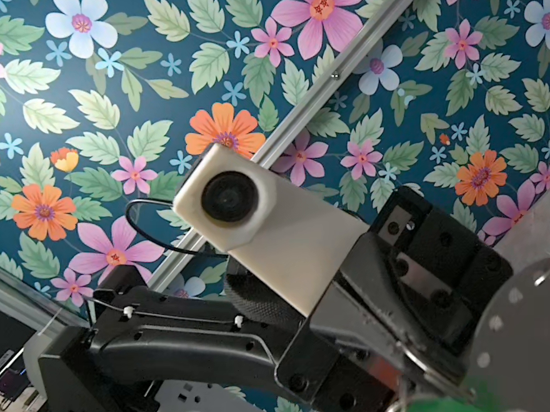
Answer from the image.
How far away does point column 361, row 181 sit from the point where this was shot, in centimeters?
73.0 cm
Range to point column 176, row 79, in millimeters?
708 mm
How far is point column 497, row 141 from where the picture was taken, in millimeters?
678 mm
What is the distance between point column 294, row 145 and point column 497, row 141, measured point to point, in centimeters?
35.8 cm
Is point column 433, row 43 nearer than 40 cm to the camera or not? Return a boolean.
false
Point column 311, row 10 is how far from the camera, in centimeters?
65.0 cm
